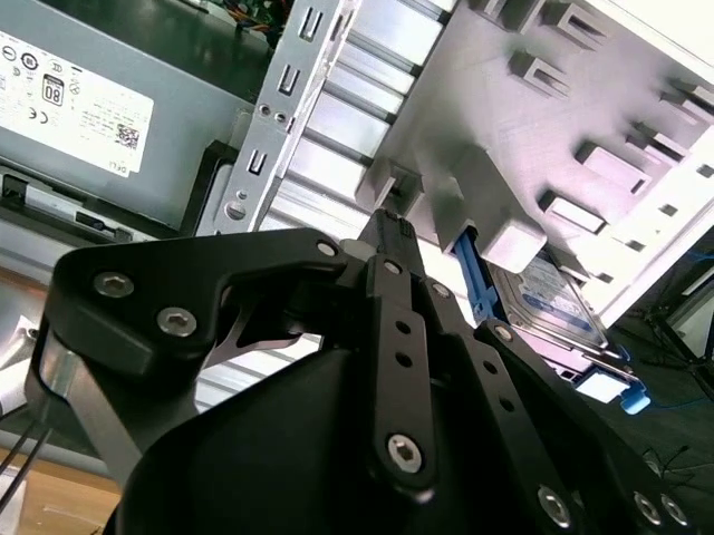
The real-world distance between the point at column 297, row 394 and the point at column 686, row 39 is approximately 38.5 centimetres.
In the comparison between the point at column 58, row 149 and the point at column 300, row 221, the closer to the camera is the point at column 58, row 149.
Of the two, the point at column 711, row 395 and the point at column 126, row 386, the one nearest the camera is the point at column 126, row 386.
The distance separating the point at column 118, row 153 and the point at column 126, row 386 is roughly 16.9 centimetres.
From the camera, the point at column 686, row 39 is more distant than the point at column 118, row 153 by 10.4 centimetres.
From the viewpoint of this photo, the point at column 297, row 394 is 7.5 centimetres away.
